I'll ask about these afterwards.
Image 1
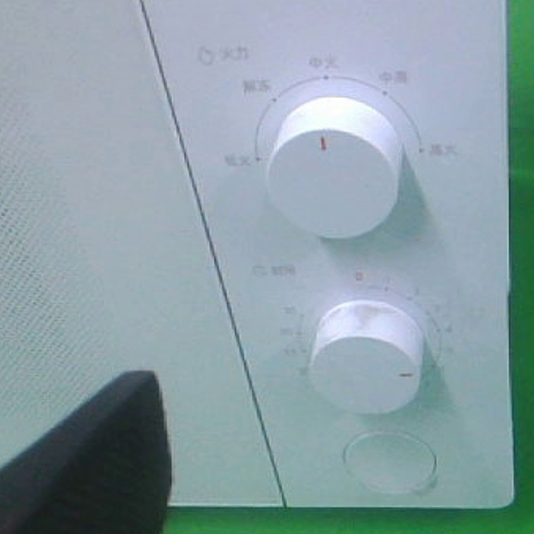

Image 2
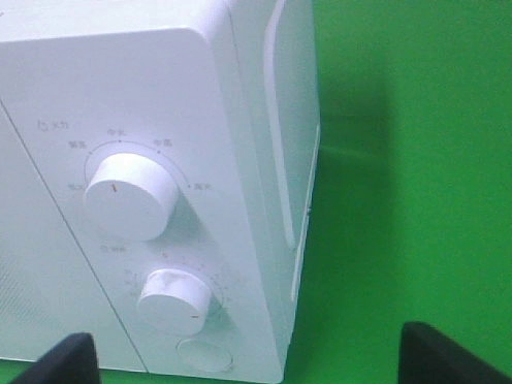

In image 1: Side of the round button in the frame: right.
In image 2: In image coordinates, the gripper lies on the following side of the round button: right.
